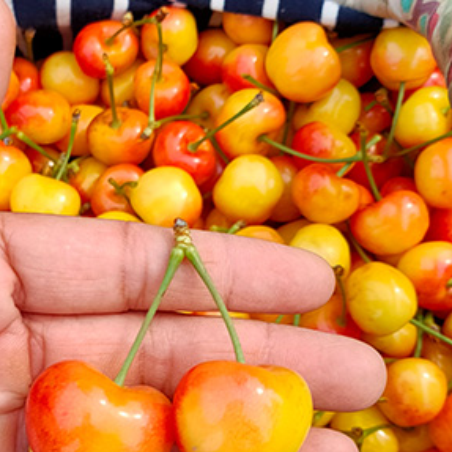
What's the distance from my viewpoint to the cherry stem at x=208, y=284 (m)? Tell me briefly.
0.195 m from the camera.

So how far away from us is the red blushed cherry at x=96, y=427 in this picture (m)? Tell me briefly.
Around 0.180 m.

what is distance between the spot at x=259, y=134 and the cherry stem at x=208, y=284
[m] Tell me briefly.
Estimated: 0.088 m.

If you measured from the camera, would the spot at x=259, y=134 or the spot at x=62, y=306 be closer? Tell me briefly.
Closer: the spot at x=62, y=306

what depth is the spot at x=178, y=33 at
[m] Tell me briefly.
0.277 m or so.

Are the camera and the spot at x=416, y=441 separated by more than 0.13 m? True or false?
true

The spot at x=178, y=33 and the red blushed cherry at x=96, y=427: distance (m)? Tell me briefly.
About 0.138 m, straight-line.

